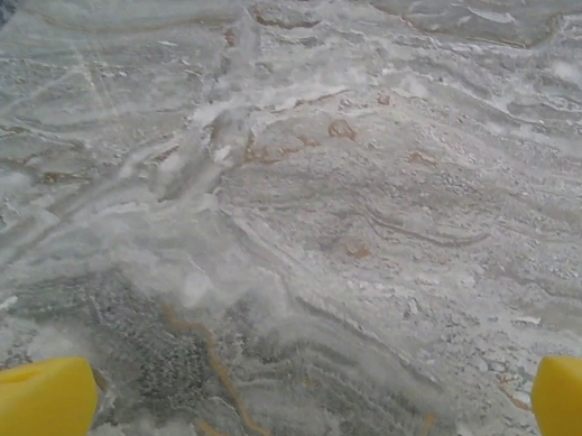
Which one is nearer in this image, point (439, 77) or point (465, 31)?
point (439, 77)

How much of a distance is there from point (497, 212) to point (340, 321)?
0.284 feet

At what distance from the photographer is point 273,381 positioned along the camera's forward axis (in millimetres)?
149

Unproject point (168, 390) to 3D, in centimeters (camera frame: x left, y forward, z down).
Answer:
(4.1, 15.0, 5.8)

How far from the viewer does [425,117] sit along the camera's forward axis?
0.230 m

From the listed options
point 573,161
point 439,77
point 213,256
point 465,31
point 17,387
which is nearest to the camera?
point 17,387

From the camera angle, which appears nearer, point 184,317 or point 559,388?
point 559,388

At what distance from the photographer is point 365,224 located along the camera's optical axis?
0.618 ft

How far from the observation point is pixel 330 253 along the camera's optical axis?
18.0cm

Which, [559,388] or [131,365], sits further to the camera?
[131,365]

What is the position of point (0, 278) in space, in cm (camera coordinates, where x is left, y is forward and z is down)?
(11.8, 18.1, 2.5)

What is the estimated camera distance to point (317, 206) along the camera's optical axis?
195mm

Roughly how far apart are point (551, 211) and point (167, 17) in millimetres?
270

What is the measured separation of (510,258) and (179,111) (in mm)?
180

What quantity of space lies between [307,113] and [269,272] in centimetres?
9.9

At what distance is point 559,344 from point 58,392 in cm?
15.4

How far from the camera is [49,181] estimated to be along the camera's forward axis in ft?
0.702

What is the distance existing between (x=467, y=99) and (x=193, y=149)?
0.489 feet

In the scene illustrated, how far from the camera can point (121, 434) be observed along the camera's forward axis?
14.2 centimetres

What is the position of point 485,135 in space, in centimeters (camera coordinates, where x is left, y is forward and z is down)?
(-9.8, 21.9, -4.2)

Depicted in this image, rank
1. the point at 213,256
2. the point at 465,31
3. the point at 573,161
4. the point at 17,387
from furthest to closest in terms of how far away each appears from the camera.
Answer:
the point at 465,31 > the point at 573,161 > the point at 213,256 > the point at 17,387

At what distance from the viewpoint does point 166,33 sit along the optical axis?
11.58 inches

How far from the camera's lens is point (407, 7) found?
0.302 metres
